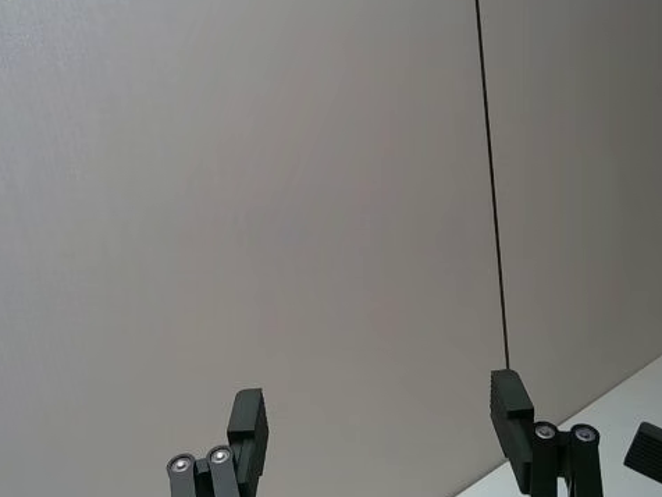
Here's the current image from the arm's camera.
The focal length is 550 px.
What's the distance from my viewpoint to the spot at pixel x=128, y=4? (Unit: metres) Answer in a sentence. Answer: The camera sees the spot at pixel x=128, y=4 at a depth of 0.314 m.
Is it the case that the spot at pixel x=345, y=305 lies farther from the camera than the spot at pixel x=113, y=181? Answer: Yes
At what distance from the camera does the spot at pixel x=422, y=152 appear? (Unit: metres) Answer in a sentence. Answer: In this image, the depth of the spot at pixel x=422, y=152 is roughly 0.446 m.
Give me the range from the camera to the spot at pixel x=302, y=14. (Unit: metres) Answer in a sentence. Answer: The camera is separated from the spot at pixel x=302, y=14 by 0.372 m.
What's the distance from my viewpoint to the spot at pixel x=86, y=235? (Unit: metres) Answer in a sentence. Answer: The distance between the camera and the spot at pixel x=86, y=235 comes out to 0.321 m.
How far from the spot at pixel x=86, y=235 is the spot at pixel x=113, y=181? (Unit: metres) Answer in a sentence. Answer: The 3D distance between the spot at pixel x=113, y=181 and the spot at pixel x=86, y=235 comes to 0.035 m.
